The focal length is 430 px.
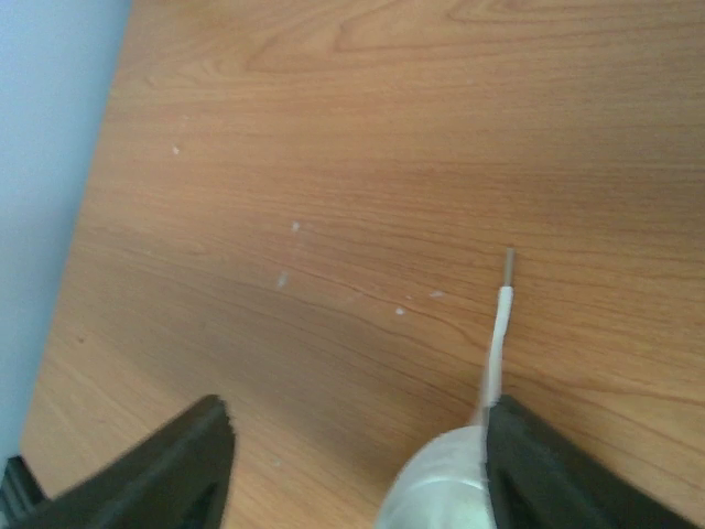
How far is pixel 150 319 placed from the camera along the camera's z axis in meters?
0.413

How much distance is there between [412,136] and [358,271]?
3.47 inches

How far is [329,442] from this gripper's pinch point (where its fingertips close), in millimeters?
183

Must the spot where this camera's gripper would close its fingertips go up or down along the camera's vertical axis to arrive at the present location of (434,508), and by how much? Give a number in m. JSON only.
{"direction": "down", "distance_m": 0.060}

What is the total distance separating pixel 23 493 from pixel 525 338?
0.656 metres

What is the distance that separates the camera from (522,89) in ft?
0.725

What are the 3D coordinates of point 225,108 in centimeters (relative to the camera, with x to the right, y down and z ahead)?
(-11.6, -14.0, 38.9)

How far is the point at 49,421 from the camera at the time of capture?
52.5 centimetres

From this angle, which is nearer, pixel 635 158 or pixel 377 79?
pixel 635 158

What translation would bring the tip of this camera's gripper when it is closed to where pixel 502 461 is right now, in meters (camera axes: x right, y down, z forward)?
(0.027, 0.003, -0.016)

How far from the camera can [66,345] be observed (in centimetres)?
52.8

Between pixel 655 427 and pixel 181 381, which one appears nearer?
pixel 655 427

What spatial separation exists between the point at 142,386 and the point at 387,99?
33.6cm

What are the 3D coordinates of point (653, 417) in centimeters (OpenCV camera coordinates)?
(11.8, 6.0, 16.8)

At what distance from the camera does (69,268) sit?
560 mm

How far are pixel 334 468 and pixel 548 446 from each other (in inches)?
8.49

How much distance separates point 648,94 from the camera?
186 mm

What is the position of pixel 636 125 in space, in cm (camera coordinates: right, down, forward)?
(12.4, -6.1, 18.7)

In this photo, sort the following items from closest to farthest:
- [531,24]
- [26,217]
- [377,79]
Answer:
1. [531,24]
2. [377,79]
3. [26,217]

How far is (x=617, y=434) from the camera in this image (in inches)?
6.85

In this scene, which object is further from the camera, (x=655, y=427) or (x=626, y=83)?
(x=626, y=83)

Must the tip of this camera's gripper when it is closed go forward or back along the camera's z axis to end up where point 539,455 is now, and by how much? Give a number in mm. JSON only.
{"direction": "back", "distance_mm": 31}

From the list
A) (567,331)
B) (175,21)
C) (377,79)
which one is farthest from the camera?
(175,21)

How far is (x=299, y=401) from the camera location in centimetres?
28.1

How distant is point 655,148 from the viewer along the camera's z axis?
181 mm

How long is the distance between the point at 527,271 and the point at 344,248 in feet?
0.378

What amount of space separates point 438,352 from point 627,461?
0.301 feet
